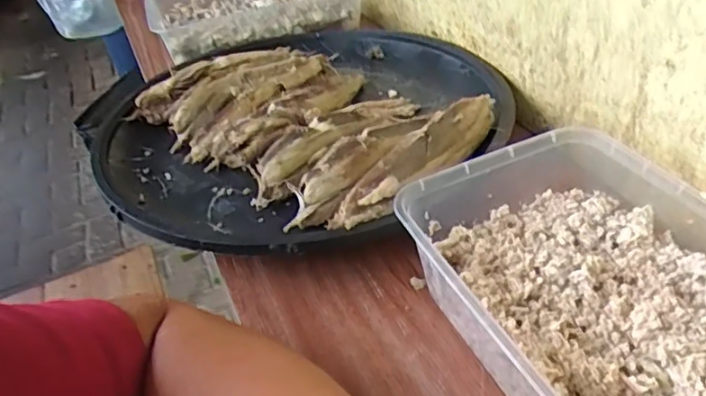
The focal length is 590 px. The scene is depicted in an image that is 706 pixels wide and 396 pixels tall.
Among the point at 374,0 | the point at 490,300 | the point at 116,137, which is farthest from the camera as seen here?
the point at 374,0

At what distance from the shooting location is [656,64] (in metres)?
0.40

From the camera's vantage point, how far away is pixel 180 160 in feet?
1.74

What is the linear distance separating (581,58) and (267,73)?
0.29 m

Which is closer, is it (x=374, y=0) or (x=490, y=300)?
(x=490, y=300)

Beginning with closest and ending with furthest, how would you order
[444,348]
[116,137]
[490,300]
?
[490,300] < [444,348] < [116,137]

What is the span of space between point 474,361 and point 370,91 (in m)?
0.32

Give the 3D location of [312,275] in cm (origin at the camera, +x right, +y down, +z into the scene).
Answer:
(-3.0, 5.7, 43.4)

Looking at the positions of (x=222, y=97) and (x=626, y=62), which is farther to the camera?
(x=222, y=97)

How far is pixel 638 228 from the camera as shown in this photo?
36.2 centimetres

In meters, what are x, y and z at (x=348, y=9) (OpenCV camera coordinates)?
(-0.006, -0.226, 0.711)

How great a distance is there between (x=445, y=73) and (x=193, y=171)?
0.897 feet

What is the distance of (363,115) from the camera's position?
531mm

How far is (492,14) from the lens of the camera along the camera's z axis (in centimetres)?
55.1

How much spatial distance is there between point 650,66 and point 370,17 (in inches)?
17.87

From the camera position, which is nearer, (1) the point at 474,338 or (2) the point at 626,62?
(1) the point at 474,338

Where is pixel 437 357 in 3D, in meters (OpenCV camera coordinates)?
(0.053, 0.100, 0.372)

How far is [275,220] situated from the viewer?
461mm

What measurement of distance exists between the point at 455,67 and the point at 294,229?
0.909 feet

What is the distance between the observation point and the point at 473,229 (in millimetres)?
402

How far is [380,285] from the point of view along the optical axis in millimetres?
419

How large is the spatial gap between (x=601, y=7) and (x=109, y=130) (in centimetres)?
44.0

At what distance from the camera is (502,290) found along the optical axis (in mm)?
349
